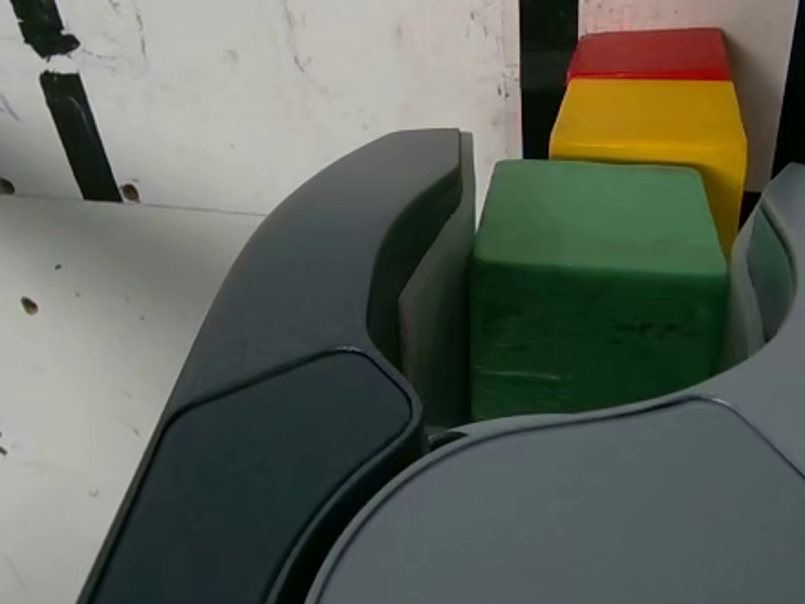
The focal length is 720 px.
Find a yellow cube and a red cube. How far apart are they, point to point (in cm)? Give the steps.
Yellow cube: at (648, 130), depth ≈ 15.1 cm
Red cube: at (648, 53), depth ≈ 19.1 cm
Offset in the image plane ≈ 2.8 cm
Depth offset = 19.1 − 15.1 = 4.0 cm
Straight-line distance = √(offset in the image plane² + depth offset²) = √(2.8² + 4.0²) = 4.9 cm
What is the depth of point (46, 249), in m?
0.32
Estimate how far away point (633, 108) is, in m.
0.16
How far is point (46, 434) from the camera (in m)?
0.40
